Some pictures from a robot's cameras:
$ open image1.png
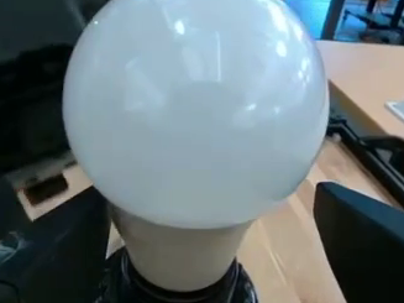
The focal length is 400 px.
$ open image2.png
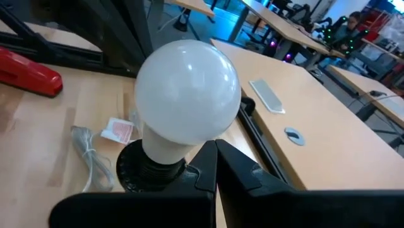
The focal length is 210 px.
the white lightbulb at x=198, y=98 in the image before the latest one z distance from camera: 7 cm
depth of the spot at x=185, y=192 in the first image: 8 cm
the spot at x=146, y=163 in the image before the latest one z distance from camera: 8 cm
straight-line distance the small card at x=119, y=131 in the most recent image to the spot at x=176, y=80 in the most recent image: 35 cm
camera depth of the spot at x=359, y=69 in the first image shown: 92 cm
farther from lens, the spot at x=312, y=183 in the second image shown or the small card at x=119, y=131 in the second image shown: the spot at x=312, y=183 in the second image shown
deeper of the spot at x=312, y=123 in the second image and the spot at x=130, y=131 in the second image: the spot at x=312, y=123 in the second image
